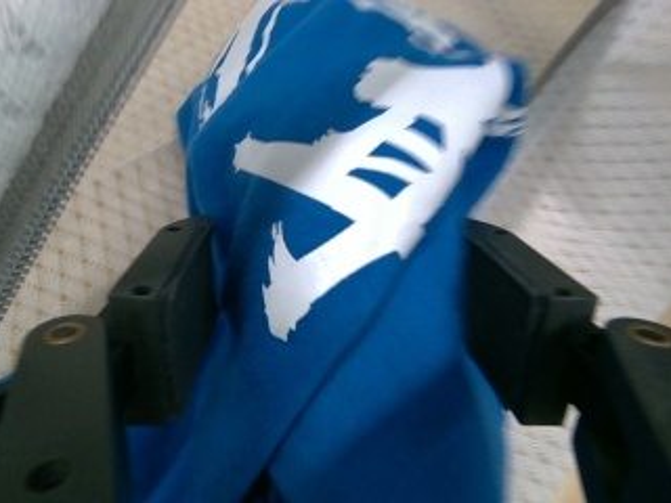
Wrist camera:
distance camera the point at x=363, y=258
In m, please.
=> 0.072 meters
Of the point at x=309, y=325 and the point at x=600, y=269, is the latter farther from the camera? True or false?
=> true
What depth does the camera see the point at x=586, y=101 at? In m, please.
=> 0.194 meters
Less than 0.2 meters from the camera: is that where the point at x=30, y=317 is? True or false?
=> true
